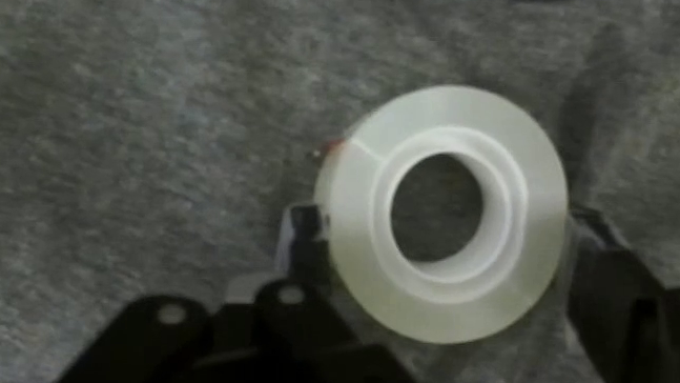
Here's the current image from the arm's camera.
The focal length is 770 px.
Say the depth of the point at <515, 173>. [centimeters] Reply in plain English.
The estimated depth of the point at <515, 173> from the camera is 17.1 centimeters.
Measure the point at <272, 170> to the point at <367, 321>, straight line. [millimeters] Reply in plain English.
The distance of the point at <272, 170> from the point at <367, 321> is about 40 millimeters.
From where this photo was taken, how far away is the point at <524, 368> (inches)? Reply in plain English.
The z-distance from the camera to the point at <524, 368> is 7.3 inches.
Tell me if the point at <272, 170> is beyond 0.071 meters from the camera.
Yes
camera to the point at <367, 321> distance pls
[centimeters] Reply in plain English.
Along the camera's viewing axis, the point at <367, 321> is 17.6 centimeters out.
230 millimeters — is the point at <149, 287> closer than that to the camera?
Yes
